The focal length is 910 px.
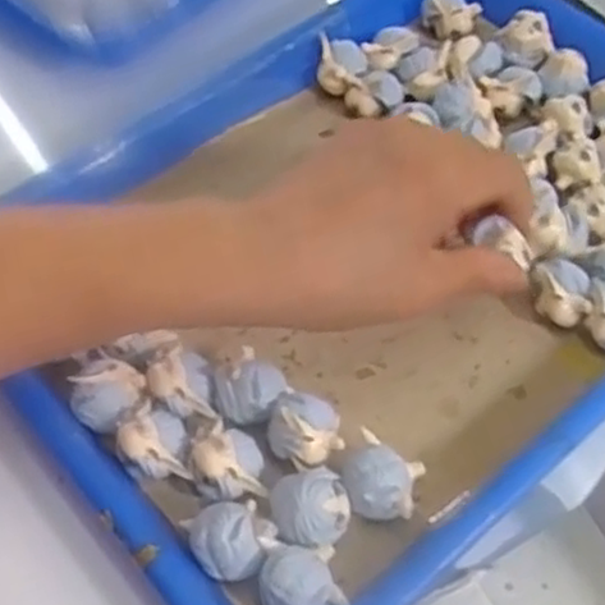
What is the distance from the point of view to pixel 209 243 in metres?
0.305

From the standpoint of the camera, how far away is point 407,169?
1.050ft

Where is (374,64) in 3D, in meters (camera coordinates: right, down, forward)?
(0.036, -0.120, 0.466)

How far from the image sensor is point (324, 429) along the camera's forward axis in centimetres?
33.8

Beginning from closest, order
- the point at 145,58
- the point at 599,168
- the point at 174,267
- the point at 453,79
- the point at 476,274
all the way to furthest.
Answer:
the point at 174,267 < the point at 476,274 < the point at 599,168 < the point at 453,79 < the point at 145,58

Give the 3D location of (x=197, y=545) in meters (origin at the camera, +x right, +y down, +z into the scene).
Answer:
(-0.036, 0.084, 0.314)

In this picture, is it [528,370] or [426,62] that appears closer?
[528,370]

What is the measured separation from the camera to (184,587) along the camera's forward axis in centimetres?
30.7

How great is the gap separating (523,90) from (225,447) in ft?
0.770

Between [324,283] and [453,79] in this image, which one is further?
[453,79]

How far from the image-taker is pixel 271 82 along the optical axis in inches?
18.17

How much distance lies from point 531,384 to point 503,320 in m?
0.034

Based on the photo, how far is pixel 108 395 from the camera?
1.139ft

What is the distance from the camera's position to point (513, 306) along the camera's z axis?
392 millimetres

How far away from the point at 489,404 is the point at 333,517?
8.5 centimetres

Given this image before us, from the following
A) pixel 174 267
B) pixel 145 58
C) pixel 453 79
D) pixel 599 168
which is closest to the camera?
pixel 174 267

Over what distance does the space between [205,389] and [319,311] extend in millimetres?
65

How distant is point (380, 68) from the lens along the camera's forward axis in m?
0.466

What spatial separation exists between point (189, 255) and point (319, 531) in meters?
0.106

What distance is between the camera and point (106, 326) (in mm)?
313

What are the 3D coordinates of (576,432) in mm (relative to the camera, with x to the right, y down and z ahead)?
(99, 47, 328)

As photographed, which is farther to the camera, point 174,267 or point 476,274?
point 476,274

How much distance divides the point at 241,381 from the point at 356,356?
0.187 feet
